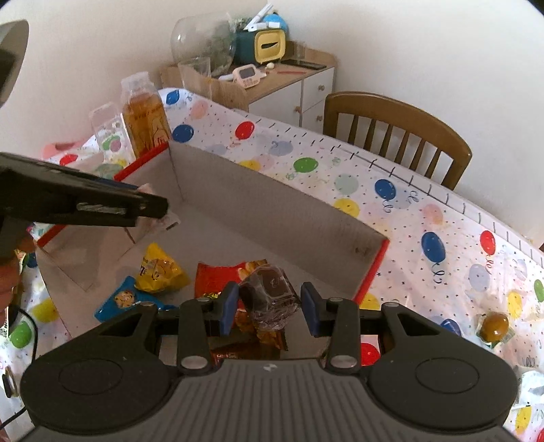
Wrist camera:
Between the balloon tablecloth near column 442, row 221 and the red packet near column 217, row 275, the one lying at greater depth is the balloon tablecloth.
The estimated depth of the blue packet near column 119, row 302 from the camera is 22.2 cm.
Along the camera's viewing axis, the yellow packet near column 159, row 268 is 25.2 cm out.
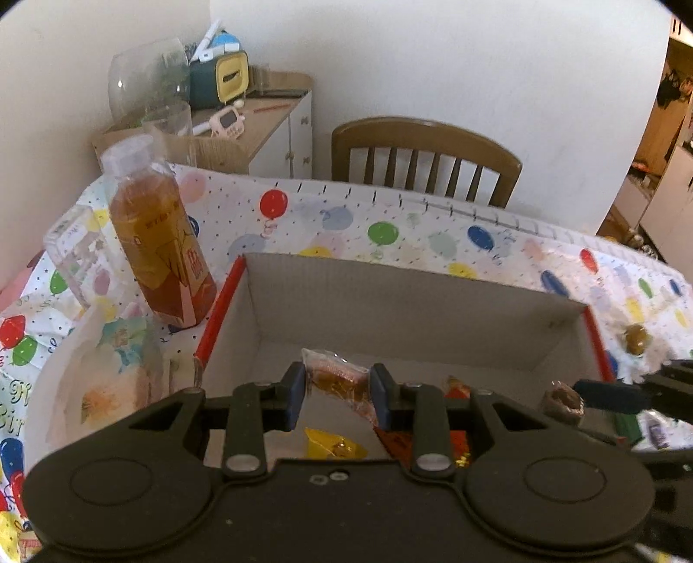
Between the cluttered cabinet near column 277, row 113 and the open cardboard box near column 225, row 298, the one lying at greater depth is the cluttered cabinet.
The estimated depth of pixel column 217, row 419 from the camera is 8.8 cm.
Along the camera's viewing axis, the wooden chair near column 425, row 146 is 67.3 cm out.
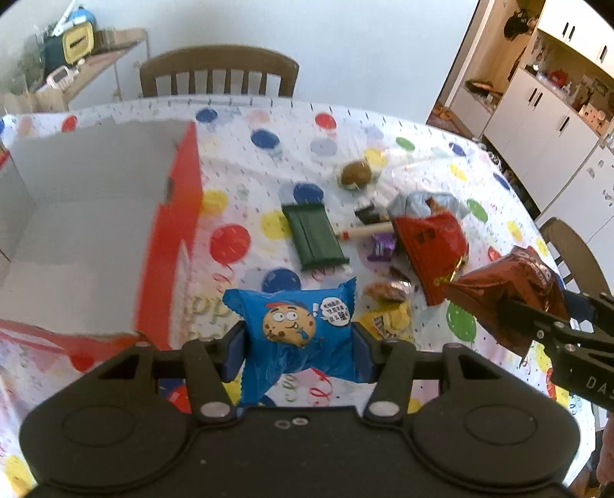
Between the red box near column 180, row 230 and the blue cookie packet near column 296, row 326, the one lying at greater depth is the red box.
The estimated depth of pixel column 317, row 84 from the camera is 103.1 cm.
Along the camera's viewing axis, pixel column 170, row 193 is 19.7 cm out.
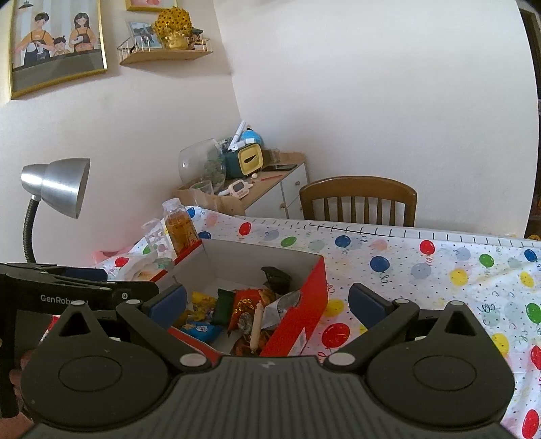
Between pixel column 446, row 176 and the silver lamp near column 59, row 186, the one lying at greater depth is pixel column 446, row 176.
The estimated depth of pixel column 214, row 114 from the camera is 117.0 cm.
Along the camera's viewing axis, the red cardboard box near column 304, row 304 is 34.6 cm out.
